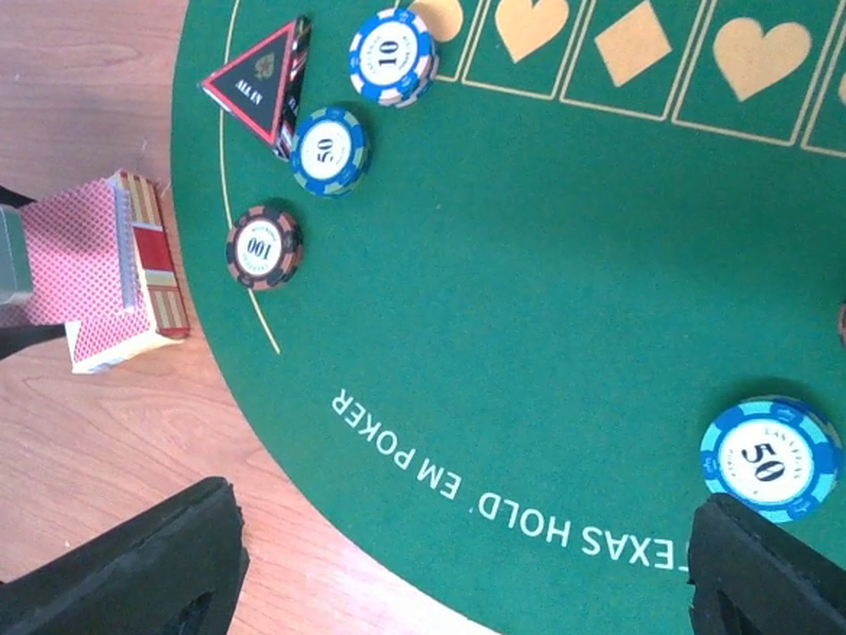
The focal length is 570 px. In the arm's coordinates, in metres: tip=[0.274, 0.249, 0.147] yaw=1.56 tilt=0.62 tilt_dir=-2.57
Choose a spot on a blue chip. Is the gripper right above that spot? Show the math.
Blue chip: at (771, 455)
Going straight down, the gripper lands at: (597, 425)
Gap right in the image ≈ 0.059 m
Gap up in the image ≈ -0.005 m
Image right, in the arm's axes = (cos(yaw), sin(yaw)) = (cos(1.56), sin(1.56)) = (0.011, 1.000)
Image up, in the arm's axes = (-sin(yaw), cos(yaw)) = (-1.000, 0.011)
Move = gap right · image right + gap up · image up = 0.059 · (0.011, 1.000) + (-0.005) · (-1.000, 0.011) = (0.006, 0.059) m
New position = tip + move = (0.274, 0.249) + (0.006, 0.059) = (0.280, 0.308) m
Length of the move = √(0.006² + 0.059²) = 0.059 m
Lined up (within 0.02 m)? 0.059 ≥ 0.02, so no
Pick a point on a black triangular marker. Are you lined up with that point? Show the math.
Black triangular marker: at (258, 86)
Going straight down, the gripper lands at: (597, 425)
Gap right in the image ≈ -0.159 m
Gap up in the image ≈ 0.155 m
Image right, in the arm's axes = (cos(yaw), sin(yaw)) = (cos(1.56), sin(1.56)) = (0.011, 1.000)
Image up, in the arm's axes = (-sin(yaw), cos(yaw)) = (-1.000, 0.011)
Move = gap right · image right + gap up · image up = -0.159 · (0.011, 1.000) + 0.155 · (-1.000, 0.011) = (-0.157, -0.157) m
New position = tip + move = (0.274, 0.249) + (-0.157, -0.157) = (0.117, 0.092) m
Length of the move = √((-0.157)² + (-0.157)²) = 0.222 m
Lined up (within 0.02 m)? 0.222 ≥ 0.02, so no
